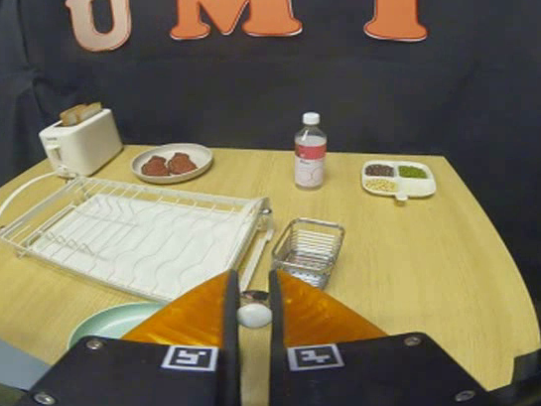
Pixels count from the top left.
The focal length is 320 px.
Checking: how far is the white toaster seen at 80,142 from my camera right now? Use centimeters. Approximately 63.7 centimetres
i need the depth for the white dish rack seen at 131,234
Use centimeters. Approximately 51.4 centimetres
Distance of the wooden table seen at 434,279 from the lens? Use centimeters. Approximately 41.4 centimetres
